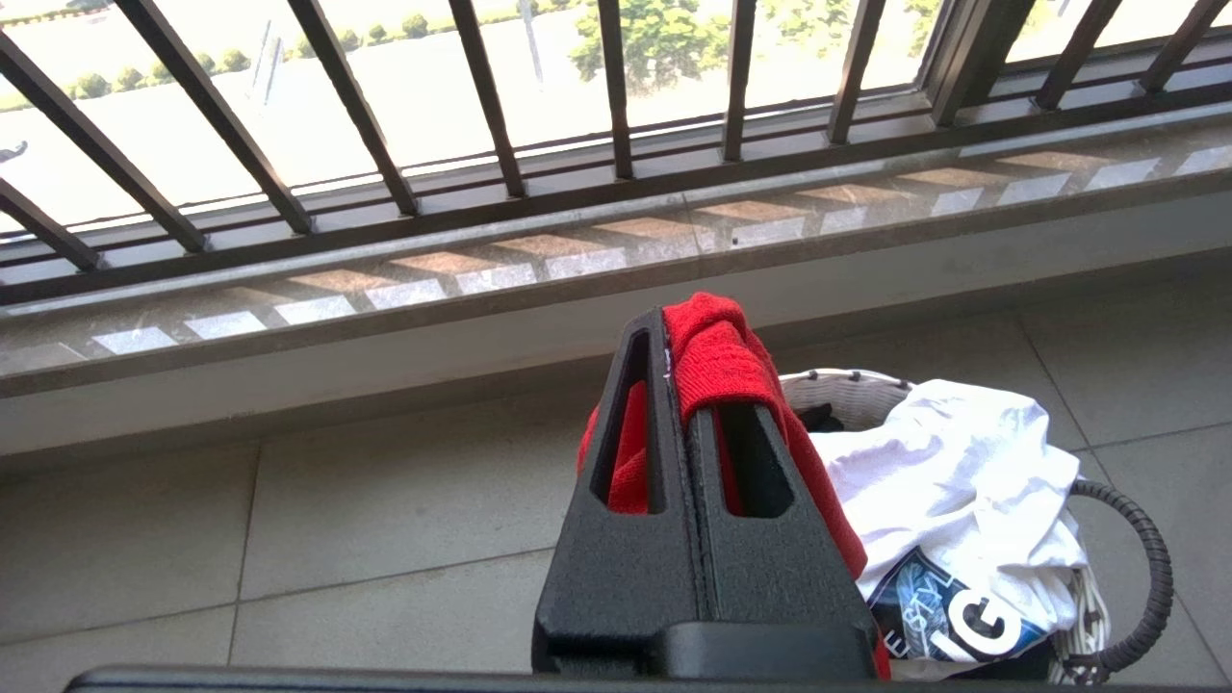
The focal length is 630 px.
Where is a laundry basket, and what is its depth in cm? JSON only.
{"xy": [861, 393], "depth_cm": 59.4}
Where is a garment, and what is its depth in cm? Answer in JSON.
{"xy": [951, 477], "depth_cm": 50.9}
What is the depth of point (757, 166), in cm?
75.2
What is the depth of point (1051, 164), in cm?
79.0
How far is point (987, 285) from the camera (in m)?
0.94
